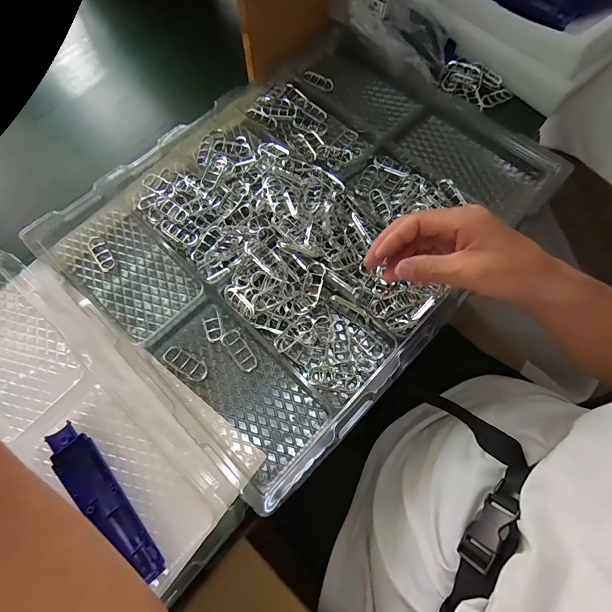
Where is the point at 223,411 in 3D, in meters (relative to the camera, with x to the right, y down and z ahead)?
(-0.089, 0.113, 0.383)

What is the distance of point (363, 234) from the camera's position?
436 millimetres

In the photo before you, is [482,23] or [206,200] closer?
[206,200]

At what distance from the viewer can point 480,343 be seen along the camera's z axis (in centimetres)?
88.1

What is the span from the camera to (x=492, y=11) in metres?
0.528

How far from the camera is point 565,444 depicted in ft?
0.981

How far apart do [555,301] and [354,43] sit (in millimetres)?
495

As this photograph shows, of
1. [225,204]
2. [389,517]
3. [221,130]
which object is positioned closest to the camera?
[389,517]

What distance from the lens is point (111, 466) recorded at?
36.2 cm

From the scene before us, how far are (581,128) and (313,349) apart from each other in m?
0.854

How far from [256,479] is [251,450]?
0.093ft

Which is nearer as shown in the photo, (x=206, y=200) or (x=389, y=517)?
(x=389, y=517)

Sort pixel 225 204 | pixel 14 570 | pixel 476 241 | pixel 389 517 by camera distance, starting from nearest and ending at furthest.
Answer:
1. pixel 14 570
2. pixel 476 241
3. pixel 389 517
4. pixel 225 204

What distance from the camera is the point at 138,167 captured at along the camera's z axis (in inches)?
19.14

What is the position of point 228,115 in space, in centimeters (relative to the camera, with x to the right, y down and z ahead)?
(-11.5, -28.1, 52.8)

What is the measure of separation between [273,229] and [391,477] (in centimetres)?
33.9

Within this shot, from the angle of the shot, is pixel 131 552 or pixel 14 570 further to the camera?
pixel 131 552

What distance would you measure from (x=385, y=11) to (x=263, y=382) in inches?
23.01

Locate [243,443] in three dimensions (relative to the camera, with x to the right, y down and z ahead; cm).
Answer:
(-6.5, 14.2, 36.9)

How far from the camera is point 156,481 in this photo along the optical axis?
1.180 ft

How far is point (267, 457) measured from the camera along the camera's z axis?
0.364m

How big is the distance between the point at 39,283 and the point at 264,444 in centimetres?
32.3

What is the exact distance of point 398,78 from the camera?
1.772 feet
